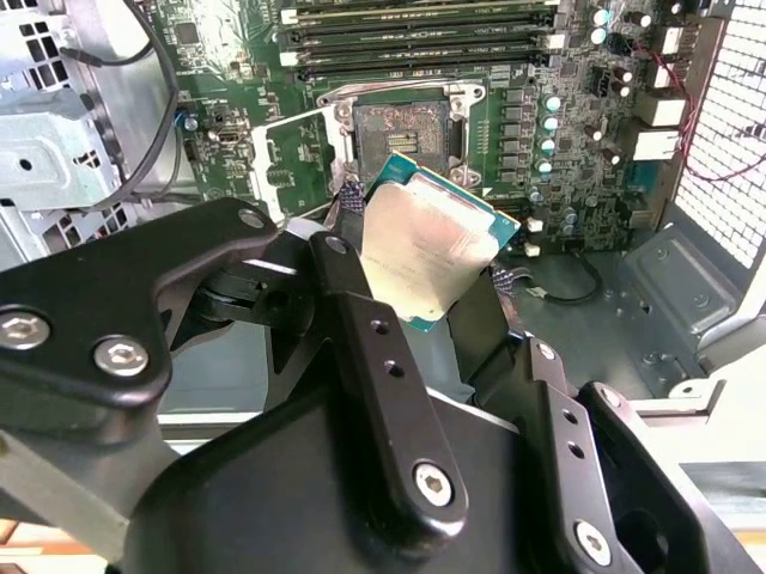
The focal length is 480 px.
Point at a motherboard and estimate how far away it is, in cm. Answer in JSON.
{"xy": [535, 104], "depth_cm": 28.9}
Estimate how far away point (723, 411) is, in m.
0.229
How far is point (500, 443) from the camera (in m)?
0.085
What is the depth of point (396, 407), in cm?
7.1
